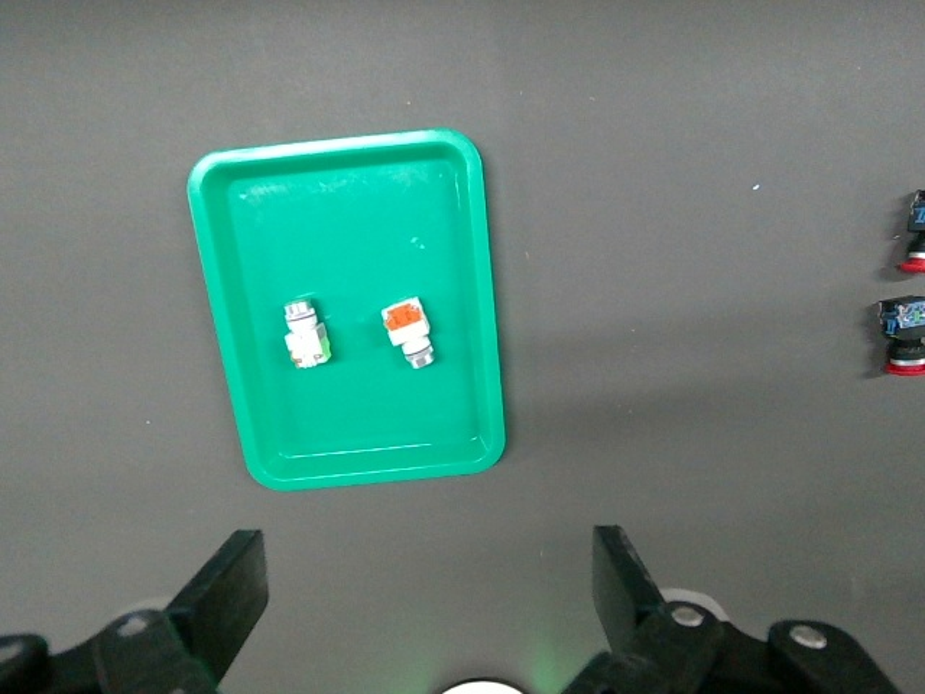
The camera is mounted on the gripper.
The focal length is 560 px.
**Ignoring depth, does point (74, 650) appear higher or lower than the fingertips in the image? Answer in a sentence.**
Point (74, 650) is lower in the image.

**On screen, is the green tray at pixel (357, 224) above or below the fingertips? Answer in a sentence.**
The green tray at pixel (357, 224) appears above the fingertips in the photo.

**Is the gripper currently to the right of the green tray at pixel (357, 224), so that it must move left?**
yes

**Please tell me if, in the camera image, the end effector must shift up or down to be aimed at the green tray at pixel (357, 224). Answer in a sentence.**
Move up in the image.

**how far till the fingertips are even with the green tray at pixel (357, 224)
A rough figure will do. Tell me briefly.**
About 38 centimetres.

